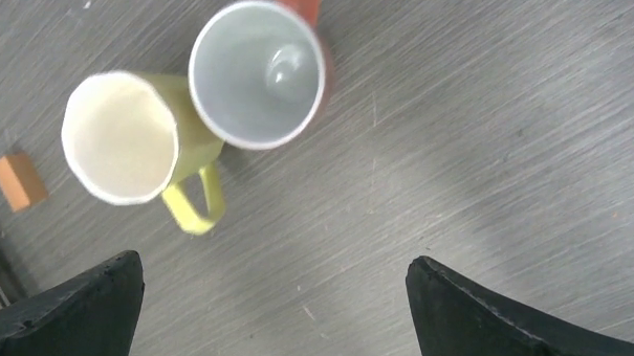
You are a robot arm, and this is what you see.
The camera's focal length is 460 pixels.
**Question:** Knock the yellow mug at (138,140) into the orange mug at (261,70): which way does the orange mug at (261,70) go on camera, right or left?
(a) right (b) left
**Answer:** a

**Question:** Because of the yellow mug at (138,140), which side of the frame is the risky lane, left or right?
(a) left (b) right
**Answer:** a

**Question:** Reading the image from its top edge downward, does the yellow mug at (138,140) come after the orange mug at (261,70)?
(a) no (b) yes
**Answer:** b

